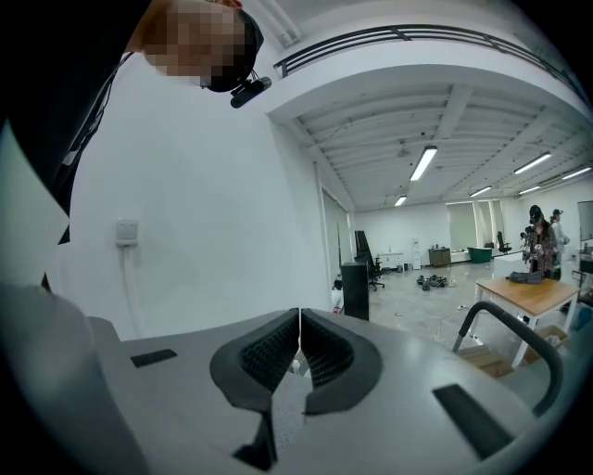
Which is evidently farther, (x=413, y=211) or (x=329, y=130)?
(x=413, y=211)

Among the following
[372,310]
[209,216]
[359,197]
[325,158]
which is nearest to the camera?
[209,216]

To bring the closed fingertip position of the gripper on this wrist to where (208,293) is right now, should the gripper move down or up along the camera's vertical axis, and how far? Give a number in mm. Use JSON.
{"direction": "down", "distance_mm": 192}

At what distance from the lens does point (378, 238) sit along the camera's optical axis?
16.707ft

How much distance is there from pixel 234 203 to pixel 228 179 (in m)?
0.14

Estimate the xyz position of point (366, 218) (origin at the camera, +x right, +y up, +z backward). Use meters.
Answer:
(2.659, 0.903, -5.301)

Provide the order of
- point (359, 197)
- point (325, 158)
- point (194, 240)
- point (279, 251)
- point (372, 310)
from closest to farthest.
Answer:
point (194, 240), point (279, 251), point (325, 158), point (372, 310), point (359, 197)

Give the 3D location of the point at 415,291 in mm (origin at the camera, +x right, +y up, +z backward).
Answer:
(2901, -1284, -2828)

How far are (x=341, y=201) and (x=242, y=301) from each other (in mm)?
3883

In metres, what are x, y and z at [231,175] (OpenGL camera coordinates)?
(-0.402, 0.377, -0.720)

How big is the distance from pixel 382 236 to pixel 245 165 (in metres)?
5.53

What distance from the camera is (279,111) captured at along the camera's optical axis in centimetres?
100.2

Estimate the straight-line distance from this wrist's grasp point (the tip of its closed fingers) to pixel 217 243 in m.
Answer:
0.66

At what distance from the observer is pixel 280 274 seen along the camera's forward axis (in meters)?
1.05

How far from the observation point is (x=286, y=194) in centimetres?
124.3

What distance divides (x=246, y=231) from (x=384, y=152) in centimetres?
261.8

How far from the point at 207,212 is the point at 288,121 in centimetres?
130.9

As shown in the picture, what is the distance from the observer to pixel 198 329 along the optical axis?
0.48m

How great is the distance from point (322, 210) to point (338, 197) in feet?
6.19

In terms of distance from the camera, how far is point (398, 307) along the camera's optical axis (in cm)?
234.0

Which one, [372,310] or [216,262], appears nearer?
[216,262]

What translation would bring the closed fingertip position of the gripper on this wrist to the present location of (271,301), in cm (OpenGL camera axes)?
(-20.0, -37.6, -81.8)

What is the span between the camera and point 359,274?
2.03 meters

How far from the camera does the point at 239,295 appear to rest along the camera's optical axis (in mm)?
710

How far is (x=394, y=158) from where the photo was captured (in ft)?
6.97

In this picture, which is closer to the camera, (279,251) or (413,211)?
(279,251)

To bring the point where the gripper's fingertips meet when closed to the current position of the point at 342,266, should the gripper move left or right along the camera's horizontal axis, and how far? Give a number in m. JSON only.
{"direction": "right", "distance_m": 0.678}
